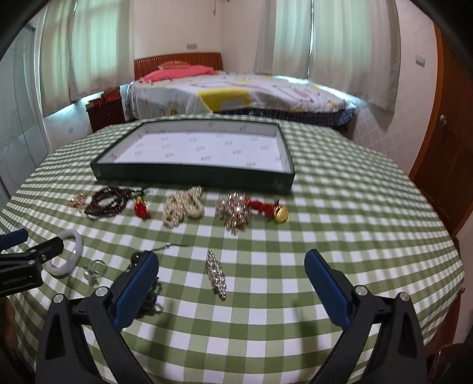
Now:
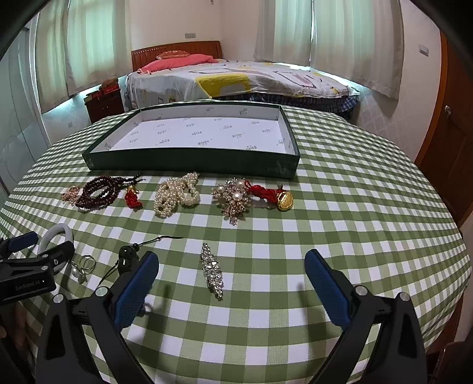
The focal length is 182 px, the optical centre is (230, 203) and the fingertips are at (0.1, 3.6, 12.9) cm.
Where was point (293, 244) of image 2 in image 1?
[288, 253]
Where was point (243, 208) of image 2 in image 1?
[244, 221]
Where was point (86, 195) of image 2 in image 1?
[95, 204]
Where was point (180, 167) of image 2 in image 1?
[184, 181]
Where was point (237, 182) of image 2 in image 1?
[238, 196]
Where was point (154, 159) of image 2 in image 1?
[160, 172]
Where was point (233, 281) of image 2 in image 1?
[234, 284]
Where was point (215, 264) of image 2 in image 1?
[219, 269]
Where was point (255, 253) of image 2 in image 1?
[254, 260]
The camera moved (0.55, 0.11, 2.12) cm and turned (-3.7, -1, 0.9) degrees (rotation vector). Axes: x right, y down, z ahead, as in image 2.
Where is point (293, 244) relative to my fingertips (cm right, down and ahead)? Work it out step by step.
Match in image 1: (288, 253)
Lens distortion: small
Without the rotation = (288, 253) rotated by (3.7, 1, -0.9) degrees = (291, 240)
Parallax in y = 240 - 244 = -4 px, too small to triangulate
Estimated depth ≈ 15.0 cm
Right of the camera ≈ 5.6 cm
Down from the camera ≈ 3.7 cm
Offset = (right, down, depth) - fingertips = (5.6, 3.7, 15.0) - (0.1, 3.6, 12.9) = (5.5, 0.1, 2.1) cm
Would closing now pinch that exact spot? no
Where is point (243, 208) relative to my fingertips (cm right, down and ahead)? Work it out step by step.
Match in image 1: (244, 221)
Lens distortion: small
Without the rotation = (244, 221) rotated by (3.7, 1, -0.9) degrees = (247, 209)
Parallax in x = 247 - 243 = 4 px, too small to triangulate
Estimated depth ≈ 16.9 cm
Right of the camera = (x - centre x) · depth / focal length = (243 - 230) · 16.9 / 182 = 1.2 cm
Down from the camera = (y - centre y) · depth / focal length = (208 - 203) · 16.9 / 182 = 0.5 cm
Offset = (right, down, depth) - fingertips = (1.2, 0.5, 16.9) - (0.1, 3.6, 12.9) = (1.1, -3.1, 4.0) cm
Would closing now pinch that exact spot? no
